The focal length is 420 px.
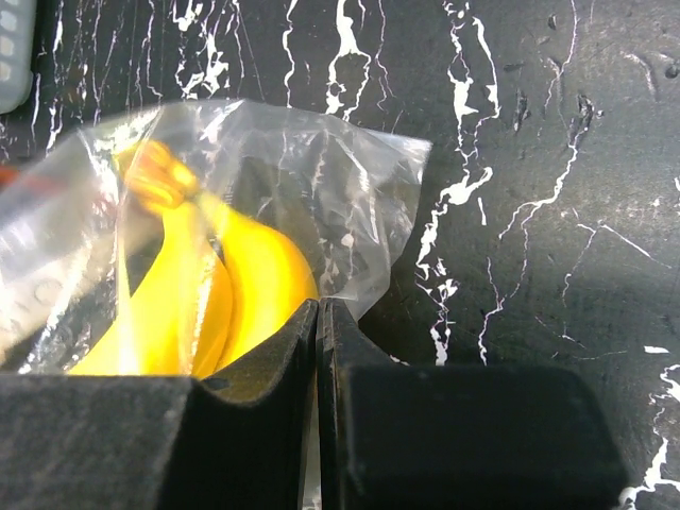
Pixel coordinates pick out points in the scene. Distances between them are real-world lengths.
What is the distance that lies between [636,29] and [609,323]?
0.328 feet

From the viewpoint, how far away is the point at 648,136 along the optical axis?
137 mm

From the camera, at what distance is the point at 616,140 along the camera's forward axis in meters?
0.142

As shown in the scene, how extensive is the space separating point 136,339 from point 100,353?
0.016 metres

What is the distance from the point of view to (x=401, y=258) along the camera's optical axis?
184 millimetres

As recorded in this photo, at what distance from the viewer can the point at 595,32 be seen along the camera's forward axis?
5.77 inches

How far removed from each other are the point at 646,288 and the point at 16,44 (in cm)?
51.0

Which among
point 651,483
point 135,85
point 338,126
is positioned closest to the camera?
point 651,483

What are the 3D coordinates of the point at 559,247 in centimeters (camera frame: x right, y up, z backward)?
(7.9, 0.4, -15.1)

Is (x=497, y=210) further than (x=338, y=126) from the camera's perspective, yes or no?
No

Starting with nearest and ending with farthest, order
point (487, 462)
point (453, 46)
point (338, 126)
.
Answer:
point (487, 462) → point (453, 46) → point (338, 126)

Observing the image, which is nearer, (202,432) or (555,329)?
(202,432)

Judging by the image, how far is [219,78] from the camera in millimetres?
255

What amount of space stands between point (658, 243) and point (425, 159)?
89mm

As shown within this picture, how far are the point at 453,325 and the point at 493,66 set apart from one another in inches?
4.14

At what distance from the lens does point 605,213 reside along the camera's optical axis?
5.63 inches

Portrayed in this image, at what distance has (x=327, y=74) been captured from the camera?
21.0cm

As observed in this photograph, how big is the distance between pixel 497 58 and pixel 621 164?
62mm

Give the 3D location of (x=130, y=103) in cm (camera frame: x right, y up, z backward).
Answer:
(-15.7, 11.5, -30.8)

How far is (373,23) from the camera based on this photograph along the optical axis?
0.196m

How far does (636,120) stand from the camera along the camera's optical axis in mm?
139

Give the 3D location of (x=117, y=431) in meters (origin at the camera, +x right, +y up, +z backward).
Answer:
(-0.017, -0.013, -0.032)
